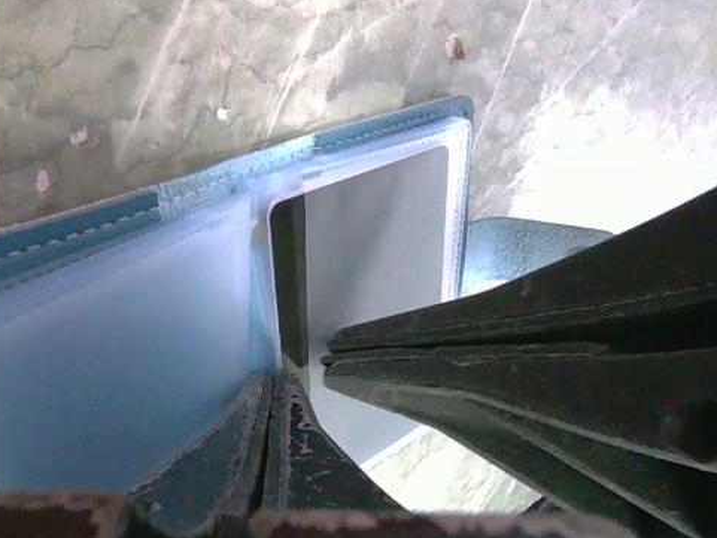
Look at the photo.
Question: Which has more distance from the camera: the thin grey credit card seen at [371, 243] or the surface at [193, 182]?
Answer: The thin grey credit card seen at [371, 243]

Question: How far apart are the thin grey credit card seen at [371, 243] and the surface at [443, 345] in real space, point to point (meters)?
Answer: ~0.039 meters

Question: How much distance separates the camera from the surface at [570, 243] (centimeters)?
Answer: ~19.4 centimeters

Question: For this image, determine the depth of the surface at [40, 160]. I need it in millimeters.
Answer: ~96 millimeters

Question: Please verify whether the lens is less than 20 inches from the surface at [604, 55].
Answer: Yes

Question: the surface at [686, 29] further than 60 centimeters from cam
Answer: No

